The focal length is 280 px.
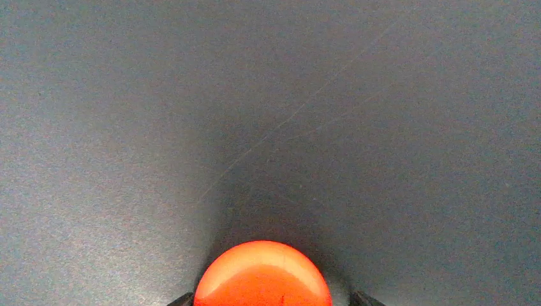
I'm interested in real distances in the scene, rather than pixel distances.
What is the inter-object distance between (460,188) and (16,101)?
0.604ft

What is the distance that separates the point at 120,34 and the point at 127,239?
84 millimetres

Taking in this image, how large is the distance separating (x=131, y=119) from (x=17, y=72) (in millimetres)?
52

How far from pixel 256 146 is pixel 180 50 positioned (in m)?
0.050

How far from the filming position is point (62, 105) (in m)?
0.112

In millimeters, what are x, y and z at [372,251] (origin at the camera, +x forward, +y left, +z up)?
(109, -41, -39)

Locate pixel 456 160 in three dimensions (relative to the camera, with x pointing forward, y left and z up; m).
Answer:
(0.111, -0.076, -0.003)

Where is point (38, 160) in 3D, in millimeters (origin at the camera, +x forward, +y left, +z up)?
(110, 93, -3)

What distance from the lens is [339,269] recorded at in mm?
108

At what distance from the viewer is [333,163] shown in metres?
0.110

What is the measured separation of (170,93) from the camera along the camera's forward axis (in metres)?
0.112

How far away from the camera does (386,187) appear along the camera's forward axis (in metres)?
0.110

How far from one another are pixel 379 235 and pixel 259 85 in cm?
7.7

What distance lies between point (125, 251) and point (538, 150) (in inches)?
6.73

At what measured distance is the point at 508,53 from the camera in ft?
0.370

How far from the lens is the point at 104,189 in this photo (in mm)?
110

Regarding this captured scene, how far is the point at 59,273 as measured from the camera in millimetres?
108

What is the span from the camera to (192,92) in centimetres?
11.2
